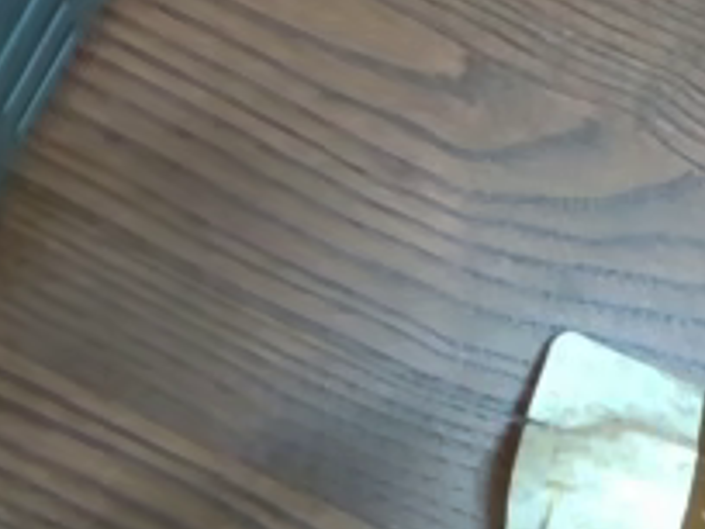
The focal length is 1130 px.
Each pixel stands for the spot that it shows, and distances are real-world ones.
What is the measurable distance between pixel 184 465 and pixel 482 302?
87mm

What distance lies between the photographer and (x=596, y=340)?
0.292m

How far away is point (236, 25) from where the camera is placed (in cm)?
30.0

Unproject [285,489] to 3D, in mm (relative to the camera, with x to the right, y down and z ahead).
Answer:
(-17, 57, 285)

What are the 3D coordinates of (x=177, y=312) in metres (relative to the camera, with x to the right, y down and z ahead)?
(-0.044, 0.013, 0.289)

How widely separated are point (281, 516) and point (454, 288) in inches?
2.89

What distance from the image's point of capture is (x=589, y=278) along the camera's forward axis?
0.295 m

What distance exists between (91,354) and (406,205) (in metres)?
0.088

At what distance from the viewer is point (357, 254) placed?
0.962 ft

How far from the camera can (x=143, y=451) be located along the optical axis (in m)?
0.285

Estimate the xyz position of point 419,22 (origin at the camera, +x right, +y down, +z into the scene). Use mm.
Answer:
(18, -64, 302)

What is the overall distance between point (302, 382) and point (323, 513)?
34mm

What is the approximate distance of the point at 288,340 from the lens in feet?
0.949

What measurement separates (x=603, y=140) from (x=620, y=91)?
0.047ft

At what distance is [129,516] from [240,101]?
10.9 cm

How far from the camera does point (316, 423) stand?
0.287 m

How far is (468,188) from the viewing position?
11.67 inches

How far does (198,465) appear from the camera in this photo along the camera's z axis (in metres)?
0.285
